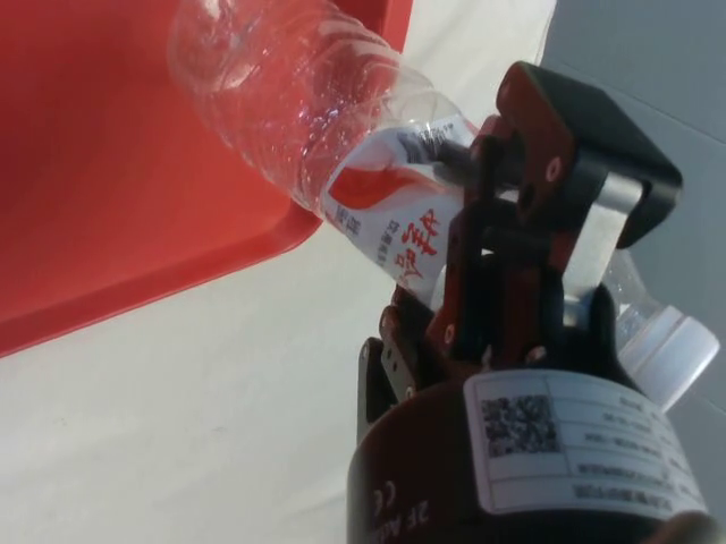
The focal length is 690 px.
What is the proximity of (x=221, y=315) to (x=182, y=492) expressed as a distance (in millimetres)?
191

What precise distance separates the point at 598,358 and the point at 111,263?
0.938ft

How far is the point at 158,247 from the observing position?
0.38 m

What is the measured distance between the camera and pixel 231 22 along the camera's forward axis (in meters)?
0.26

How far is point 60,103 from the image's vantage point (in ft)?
0.94

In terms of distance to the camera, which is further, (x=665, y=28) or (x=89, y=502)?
(x=665, y=28)

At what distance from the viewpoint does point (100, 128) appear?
1.007 ft

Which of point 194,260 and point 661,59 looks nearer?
point 194,260

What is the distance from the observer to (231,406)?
543 mm

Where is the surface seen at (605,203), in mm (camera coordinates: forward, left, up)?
(135, -47, 16)

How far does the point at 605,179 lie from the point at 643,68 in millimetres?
880

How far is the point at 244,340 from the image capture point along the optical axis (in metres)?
0.50

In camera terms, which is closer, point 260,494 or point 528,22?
point 528,22

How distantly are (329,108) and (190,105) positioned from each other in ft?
0.42

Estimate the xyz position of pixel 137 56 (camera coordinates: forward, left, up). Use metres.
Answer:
(0.298, 0.097, 0.098)

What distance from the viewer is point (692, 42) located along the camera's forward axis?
0.86 m

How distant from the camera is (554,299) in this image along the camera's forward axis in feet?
0.45

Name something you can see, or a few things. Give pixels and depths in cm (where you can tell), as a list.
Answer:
- tray [91, 170]: 31.7 cm
- bottle [330, 124]
